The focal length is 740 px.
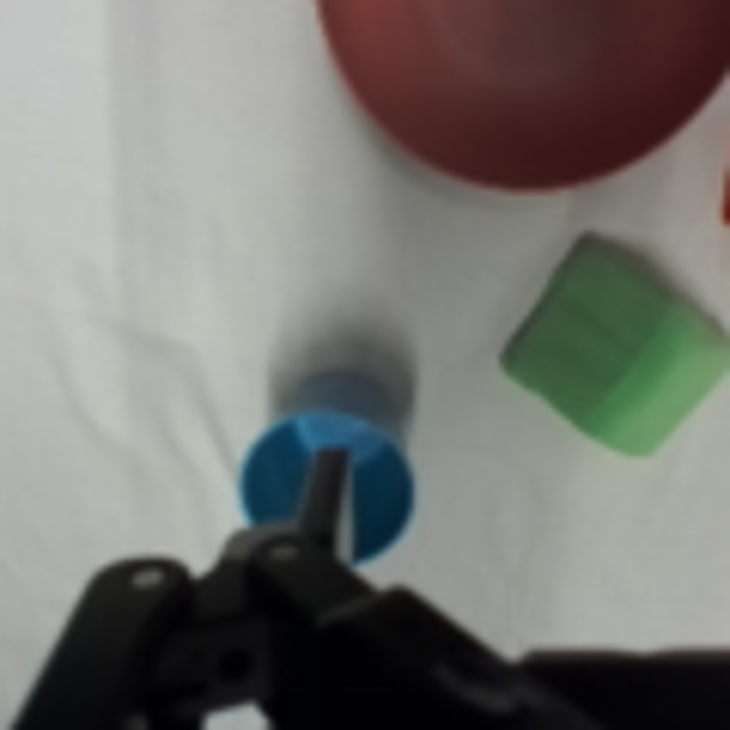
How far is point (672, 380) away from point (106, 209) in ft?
0.980

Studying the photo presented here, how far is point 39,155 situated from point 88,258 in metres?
0.055

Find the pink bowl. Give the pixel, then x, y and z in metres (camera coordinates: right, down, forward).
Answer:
(538,69), at (0.083, -0.141, 0.347)

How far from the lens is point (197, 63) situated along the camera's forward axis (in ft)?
1.201

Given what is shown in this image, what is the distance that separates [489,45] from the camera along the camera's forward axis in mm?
346

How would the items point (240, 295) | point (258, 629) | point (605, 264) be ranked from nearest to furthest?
point (258, 629) < point (605, 264) < point (240, 295)

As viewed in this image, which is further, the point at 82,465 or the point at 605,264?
the point at 82,465

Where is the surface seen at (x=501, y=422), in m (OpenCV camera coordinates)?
(0.078, 0.033, 0.412)

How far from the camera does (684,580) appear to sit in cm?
43.6

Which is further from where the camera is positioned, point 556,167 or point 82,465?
point 82,465

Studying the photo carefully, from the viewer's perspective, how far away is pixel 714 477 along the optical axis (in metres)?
0.413

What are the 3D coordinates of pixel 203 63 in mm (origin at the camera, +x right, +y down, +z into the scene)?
(-78, -147, 366)

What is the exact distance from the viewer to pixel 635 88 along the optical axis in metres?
0.330

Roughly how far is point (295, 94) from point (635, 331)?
0.203 metres

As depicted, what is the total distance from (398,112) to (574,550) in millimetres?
273

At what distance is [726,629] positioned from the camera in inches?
17.51

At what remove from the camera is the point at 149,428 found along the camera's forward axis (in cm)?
43.1

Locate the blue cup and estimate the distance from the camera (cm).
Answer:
(386, 489), 37.2 cm

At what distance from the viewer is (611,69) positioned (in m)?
0.339
